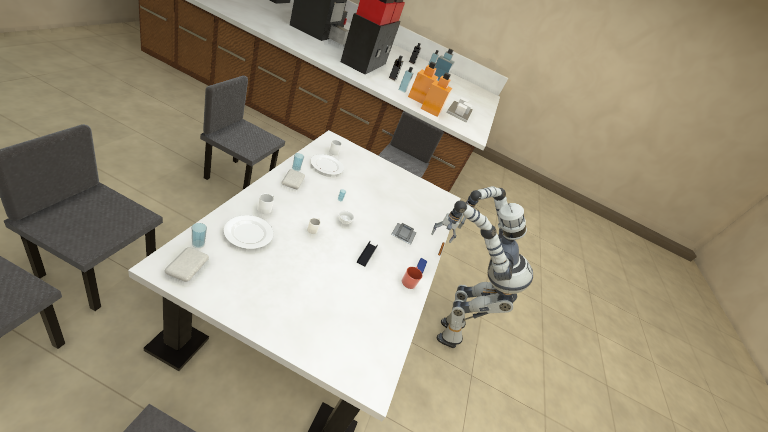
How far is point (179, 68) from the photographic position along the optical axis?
15.043 feet

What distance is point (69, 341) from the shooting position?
78.78 inches

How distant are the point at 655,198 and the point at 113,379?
22.335 feet

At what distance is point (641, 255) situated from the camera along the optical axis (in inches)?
207.29

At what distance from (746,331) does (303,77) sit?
6087mm

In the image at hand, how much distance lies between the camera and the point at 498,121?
5826 millimetres

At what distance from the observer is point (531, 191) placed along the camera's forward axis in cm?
559.0

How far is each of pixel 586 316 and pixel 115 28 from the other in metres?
6.71

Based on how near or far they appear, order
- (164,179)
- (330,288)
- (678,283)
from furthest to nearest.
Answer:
1. (678,283)
2. (164,179)
3. (330,288)

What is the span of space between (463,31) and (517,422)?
499.1 cm

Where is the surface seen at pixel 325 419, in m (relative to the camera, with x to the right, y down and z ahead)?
(-0.339, 1.179, 2.125)

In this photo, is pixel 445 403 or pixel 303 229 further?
pixel 445 403

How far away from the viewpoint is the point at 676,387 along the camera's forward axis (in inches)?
135.14

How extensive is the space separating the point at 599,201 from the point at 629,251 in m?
1.02

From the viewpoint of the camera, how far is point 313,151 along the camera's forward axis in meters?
2.89

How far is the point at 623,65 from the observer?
493.2cm

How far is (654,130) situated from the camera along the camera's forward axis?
5191mm

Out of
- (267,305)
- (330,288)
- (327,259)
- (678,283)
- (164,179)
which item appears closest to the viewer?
(267,305)

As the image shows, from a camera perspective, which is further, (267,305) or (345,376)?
(267,305)

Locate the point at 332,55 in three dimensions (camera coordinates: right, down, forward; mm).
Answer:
(-587, -1830, 4181)

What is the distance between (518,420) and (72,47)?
5.81 m

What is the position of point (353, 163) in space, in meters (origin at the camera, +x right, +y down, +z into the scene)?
(-0.247, -0.424, 2.966)

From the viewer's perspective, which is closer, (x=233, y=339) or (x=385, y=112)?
(x=233, y=339)
